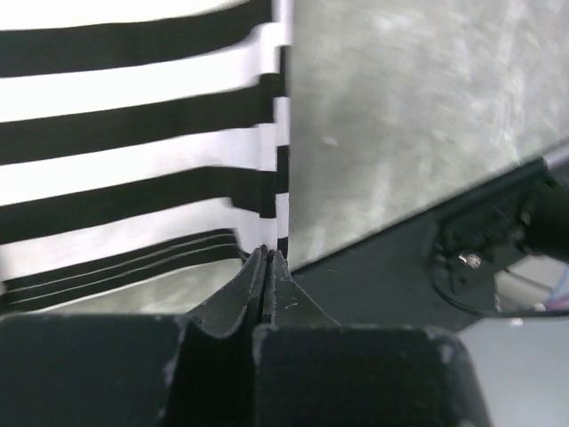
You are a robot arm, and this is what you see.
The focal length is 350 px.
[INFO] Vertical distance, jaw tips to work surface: 7.1 cm
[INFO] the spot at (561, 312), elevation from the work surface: 2.6 cm
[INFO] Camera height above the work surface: 20.4 cm
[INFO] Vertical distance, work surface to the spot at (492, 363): 0.0 cm
